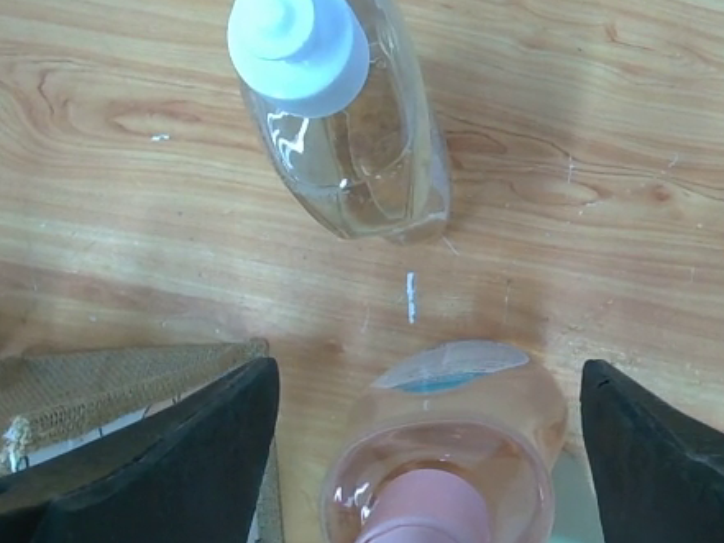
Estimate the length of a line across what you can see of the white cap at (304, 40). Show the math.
Physical size: about 3.0 cm
Edge pixels: (238, 73), (356, 15)
Size in pixels = sqrt((356 - 238)^2 + (73 - 15)^2) = 131 px
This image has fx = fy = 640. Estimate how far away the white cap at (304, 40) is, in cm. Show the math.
Distance from the camera = focal length * physical size / size in pixels = 640 * 3.0 / 131 = 14.7 cm
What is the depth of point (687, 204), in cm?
31.8
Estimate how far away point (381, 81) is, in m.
0.164
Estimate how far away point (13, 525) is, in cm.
6.1
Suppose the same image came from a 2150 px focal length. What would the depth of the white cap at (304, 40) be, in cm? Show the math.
Distance from the camera = focal length * physical size / size in pixels = 2150 * 3.0 / 131 = 49.2 cm
